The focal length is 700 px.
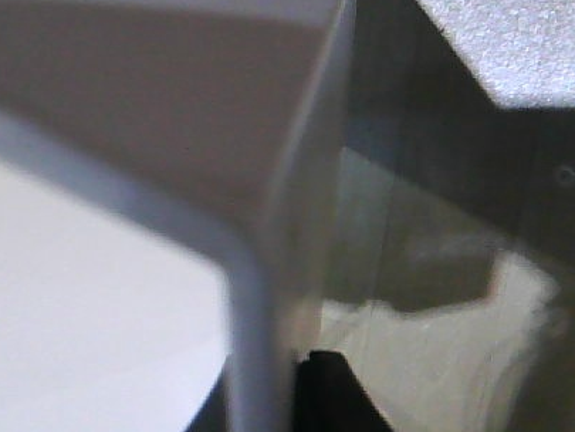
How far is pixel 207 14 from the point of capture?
0.473ft

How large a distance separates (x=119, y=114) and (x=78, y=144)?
1.4 cm

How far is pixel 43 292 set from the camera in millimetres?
311

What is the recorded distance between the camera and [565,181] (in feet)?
1.989

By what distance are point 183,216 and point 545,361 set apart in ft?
2.067

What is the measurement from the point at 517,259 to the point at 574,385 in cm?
12.7

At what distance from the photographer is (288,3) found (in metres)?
0.172

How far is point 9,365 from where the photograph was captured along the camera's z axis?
29.4 centimetres

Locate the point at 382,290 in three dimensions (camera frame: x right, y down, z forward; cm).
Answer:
(8.9, 7.0, 65.0)

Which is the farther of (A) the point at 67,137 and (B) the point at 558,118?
(B) the point at 558,118

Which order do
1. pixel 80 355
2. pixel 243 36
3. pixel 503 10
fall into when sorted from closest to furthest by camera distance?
pixel 243 36, pixel 80 355, pixel 503 10

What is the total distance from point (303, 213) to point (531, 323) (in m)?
0.558

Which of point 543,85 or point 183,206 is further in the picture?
point 543,85

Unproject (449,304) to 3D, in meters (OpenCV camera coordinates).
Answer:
(0.149, 0.082, 0.644)

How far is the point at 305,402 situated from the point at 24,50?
6.5 centimetres

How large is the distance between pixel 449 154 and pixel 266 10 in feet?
1.585

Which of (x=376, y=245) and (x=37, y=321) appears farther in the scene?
(x=376, y=245)

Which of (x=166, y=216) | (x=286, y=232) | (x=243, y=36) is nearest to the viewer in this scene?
(x=166, y=216)

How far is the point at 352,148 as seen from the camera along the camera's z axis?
2.059ft

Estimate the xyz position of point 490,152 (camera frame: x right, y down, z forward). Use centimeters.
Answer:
(17.6, -5.5, 61.2)

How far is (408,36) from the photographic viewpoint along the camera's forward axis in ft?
1.981

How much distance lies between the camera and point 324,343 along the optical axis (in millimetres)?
669

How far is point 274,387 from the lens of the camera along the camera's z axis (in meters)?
0.064
